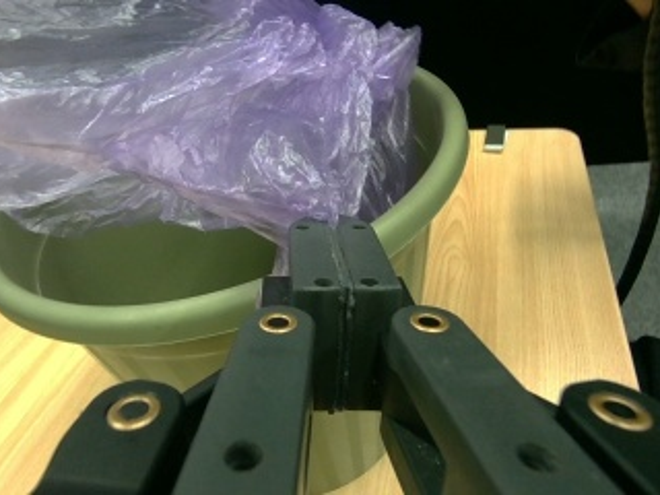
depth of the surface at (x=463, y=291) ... 37.4 cm.
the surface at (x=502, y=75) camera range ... 103.7 cm.
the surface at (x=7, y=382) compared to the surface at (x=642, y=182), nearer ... The surface at (x=7, y=382).
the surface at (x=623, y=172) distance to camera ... 152.1 cm.
